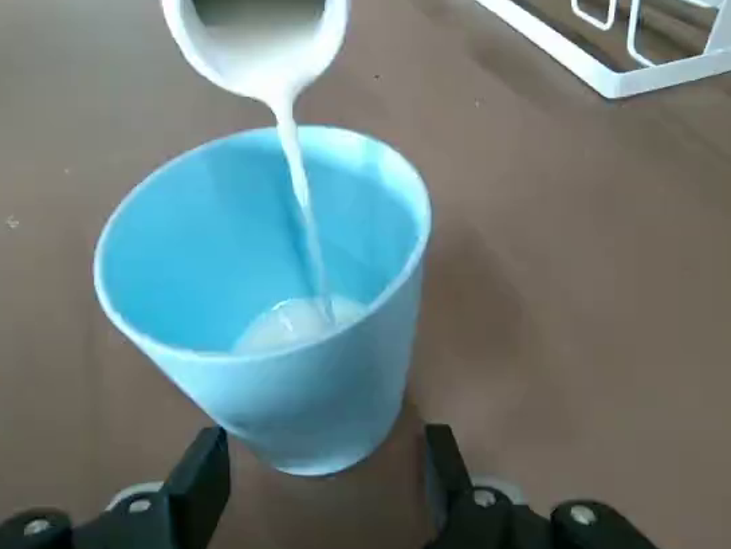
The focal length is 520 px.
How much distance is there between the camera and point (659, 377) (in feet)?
0.569

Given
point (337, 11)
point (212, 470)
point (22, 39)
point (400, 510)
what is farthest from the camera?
point (22, 39)

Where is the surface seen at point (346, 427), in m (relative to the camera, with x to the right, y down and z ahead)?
(-0.005, 0.039, 0.132)

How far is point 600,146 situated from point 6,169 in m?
0.331

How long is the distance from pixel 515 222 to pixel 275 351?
0.164 m

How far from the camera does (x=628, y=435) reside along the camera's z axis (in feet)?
0.531

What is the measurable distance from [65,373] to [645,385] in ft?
0.686

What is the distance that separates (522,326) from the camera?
192 mm

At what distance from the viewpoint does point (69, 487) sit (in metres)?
0.167

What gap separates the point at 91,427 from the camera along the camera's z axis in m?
0.181

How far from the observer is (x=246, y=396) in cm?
10.3

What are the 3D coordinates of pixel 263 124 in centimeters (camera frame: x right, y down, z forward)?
(-6.0, -8.9, 30.4)

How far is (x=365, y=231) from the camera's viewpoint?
0.142 meters

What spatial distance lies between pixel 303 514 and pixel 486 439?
60 mm

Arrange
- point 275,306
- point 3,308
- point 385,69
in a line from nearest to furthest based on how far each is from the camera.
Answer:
point 275,306
point 3,308
point 385,69

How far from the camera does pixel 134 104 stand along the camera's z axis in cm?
33.8

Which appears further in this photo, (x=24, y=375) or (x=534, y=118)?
(x=534, y=118)

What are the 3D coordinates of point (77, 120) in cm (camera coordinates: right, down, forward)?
(-18.7, -10.0, 33.0)

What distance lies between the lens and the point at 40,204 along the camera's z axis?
27.3cm

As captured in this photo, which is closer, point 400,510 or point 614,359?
point 400,510

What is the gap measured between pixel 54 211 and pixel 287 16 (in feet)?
0.694

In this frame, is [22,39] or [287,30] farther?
[22,39]

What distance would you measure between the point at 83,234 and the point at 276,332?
14.0 centimetres
